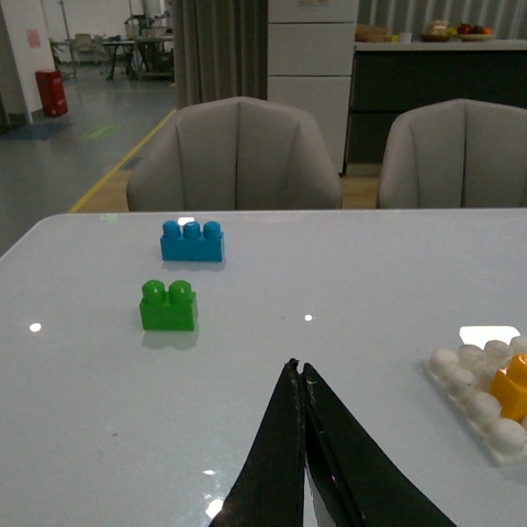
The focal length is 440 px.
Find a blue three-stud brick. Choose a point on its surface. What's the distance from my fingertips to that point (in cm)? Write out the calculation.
Where the fingertips would meet: pixel (285, 362), depth ≈ 10.2 cm
Blue three-stud brick: pixel (189, 246), depth ≈ 68.4 cm
Forward = object depth - fingertip depth = 68.4 - 10.2 = 58.2 cm
Right of the fingertips ≈ -9.8 cm
Down from the fingertips ≈ -5.8 cm
Total distance = sqrt(forward^2 + right^2 + down^2) = sqrt(58.2^2 + (-9.8)^2 + (-5.8)^2) = 59.3 cm
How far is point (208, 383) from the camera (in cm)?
46.0
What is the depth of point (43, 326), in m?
0.555
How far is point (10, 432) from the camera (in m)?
0.410
